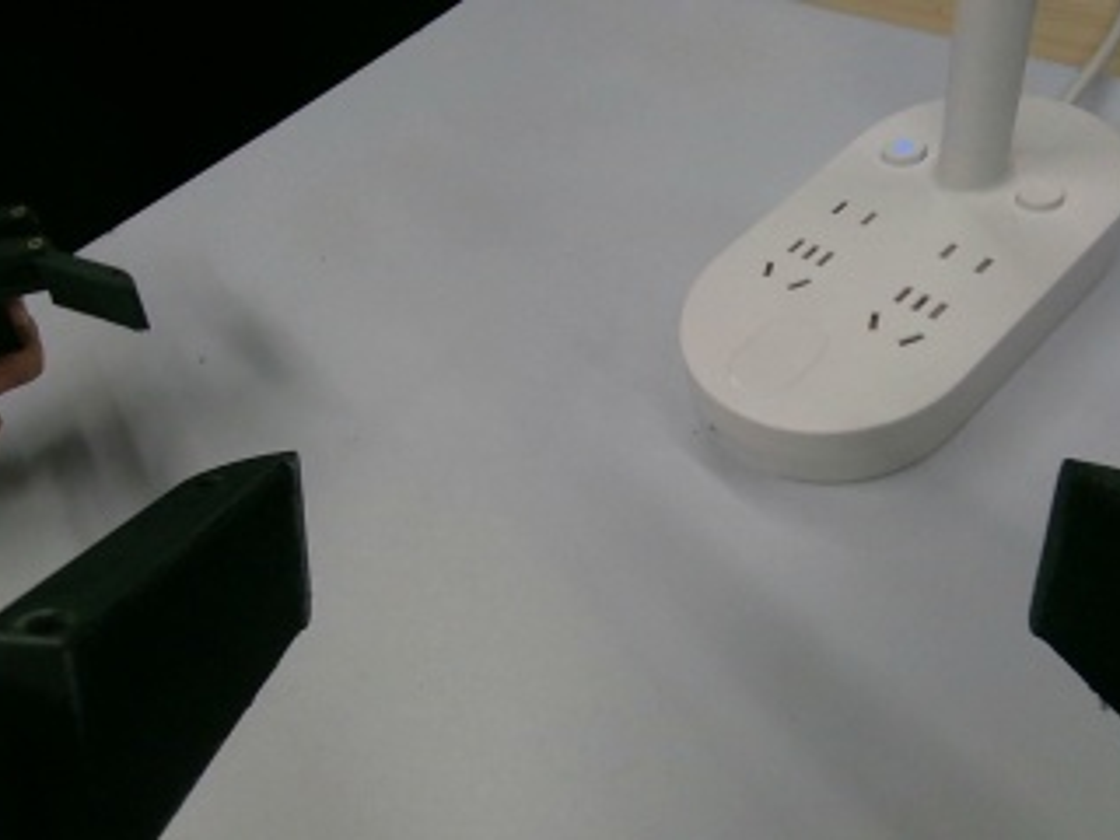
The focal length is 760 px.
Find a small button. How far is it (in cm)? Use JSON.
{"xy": [904, 152], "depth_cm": 28.0}
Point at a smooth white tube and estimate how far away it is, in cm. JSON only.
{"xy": [992, 134], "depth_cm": 24.6}
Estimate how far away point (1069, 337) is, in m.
0.254
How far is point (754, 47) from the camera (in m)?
0.411
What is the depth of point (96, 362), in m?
0.410
